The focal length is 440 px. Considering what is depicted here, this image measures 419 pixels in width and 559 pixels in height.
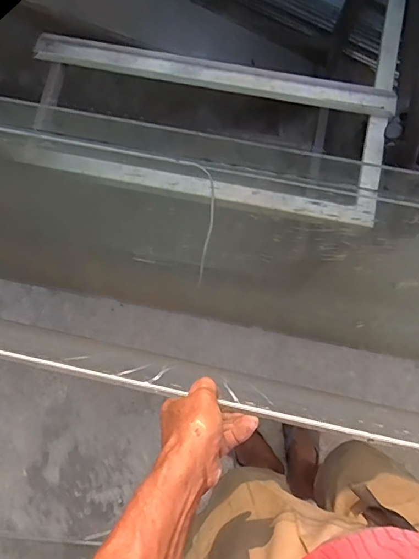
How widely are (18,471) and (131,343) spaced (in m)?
0.463

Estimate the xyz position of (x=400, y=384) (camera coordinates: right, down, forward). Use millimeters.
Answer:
(553, 305, 1268)

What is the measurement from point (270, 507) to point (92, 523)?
82.6cm

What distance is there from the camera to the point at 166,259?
3.865ft

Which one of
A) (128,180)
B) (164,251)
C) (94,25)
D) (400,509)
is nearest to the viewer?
(400,509)

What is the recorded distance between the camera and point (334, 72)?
4.944 feet

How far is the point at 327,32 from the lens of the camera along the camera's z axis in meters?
1.408

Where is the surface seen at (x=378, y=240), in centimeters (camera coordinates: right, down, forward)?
(27.1, -6.3, 70.5)

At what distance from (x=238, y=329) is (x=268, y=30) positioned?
3.405 ft

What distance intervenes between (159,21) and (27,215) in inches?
21.62

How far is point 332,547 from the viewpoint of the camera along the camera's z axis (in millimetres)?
367

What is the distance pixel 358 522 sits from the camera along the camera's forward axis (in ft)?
1.787

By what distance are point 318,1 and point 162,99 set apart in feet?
1.847

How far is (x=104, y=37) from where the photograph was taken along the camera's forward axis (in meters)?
0.796

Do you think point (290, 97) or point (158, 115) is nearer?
point (290, 97)

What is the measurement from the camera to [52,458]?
121.9cm

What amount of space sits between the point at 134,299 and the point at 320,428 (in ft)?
3.001

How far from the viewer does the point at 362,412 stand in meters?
0.934

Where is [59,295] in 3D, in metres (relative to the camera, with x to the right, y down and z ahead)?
(-0.458, 0.049, 1.333)

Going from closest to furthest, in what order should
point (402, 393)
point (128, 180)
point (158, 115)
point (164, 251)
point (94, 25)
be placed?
point (128, 180) < point (94, 25) < point (164, 251) < point (402, 393) < point (158, 115)

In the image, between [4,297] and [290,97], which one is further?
[4,297]

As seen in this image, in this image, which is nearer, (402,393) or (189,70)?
(189,70)

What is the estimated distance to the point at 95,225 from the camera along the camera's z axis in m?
1.108
